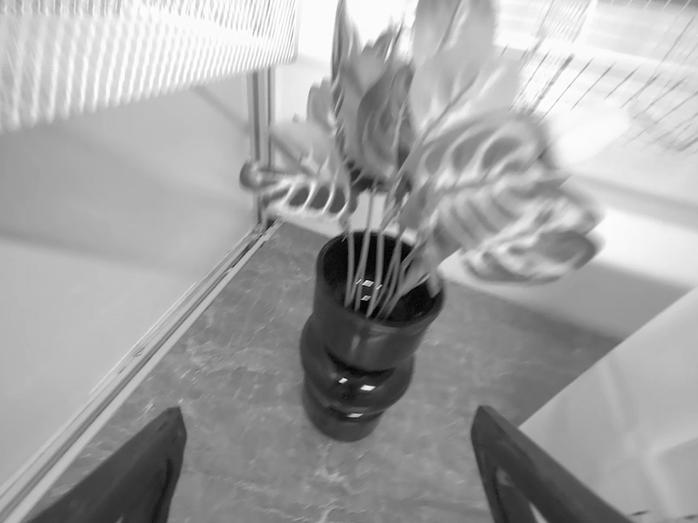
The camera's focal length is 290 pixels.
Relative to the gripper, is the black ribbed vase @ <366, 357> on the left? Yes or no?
No

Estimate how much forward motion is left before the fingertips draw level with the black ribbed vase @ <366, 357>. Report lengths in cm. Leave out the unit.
9.6

